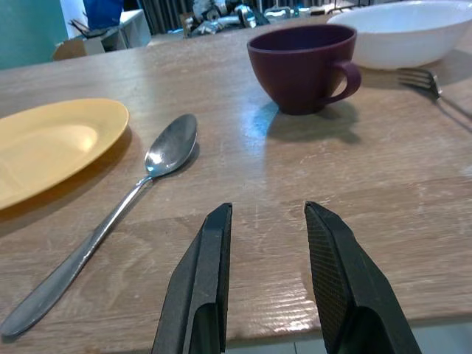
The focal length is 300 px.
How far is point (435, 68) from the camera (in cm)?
30.4
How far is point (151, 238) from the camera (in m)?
0.179
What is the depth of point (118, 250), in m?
0.176
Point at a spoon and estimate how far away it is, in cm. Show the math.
Pixel: (139, 184)
Opposite edges: (14, 338), (196, 120)
Size in pixels = √((196 - 14)² + (338 - 120)²) = 284 px
Real size ≈ 19.5 cm
Distance = focal length × real size / size in pixels = 300 × 19.5 / 284 = 20.6 cm
